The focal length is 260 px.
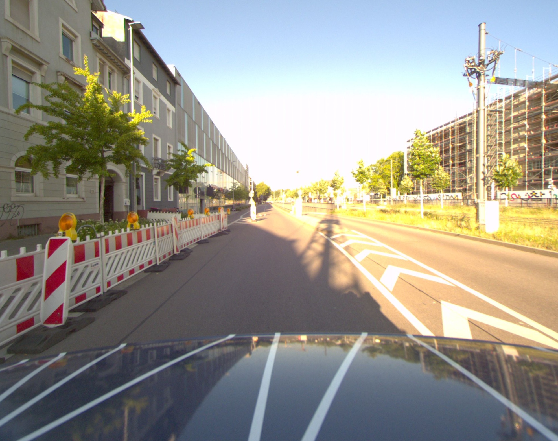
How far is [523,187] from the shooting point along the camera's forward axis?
45.9 metres

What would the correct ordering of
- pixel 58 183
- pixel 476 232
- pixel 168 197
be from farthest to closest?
pixel 168 197, pixel 58 183, pixel 476 232

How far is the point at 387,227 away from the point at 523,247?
7.70m

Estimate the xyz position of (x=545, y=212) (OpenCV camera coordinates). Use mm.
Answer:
(24187, -744, 23419)

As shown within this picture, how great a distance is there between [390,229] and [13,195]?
1714 cm

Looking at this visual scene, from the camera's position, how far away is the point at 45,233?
11866 millimetres

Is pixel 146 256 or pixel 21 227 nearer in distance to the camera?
pixel 146 256

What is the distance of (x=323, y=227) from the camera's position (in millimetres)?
15102

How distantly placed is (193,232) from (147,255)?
11.7 ft

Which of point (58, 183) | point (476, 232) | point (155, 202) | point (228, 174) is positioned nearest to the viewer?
point (476, 232)

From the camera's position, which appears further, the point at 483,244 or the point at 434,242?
the point at 434,242

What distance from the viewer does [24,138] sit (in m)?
9.42

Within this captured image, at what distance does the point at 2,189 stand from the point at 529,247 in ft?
59.8

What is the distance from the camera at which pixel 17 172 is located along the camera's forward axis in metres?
10.6

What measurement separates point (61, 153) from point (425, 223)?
56.5 feet

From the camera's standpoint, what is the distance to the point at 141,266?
222 inches

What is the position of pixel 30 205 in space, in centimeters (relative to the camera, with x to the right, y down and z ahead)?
(-1078, -66, 1111)

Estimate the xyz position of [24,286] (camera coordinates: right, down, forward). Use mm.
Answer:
(-2937, 751, 3008)

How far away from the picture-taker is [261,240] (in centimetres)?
1126

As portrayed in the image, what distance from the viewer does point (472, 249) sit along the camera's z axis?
320 inches

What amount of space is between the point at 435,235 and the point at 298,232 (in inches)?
250

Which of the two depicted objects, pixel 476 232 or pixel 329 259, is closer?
pixel 329 259

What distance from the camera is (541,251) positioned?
7.11 metres
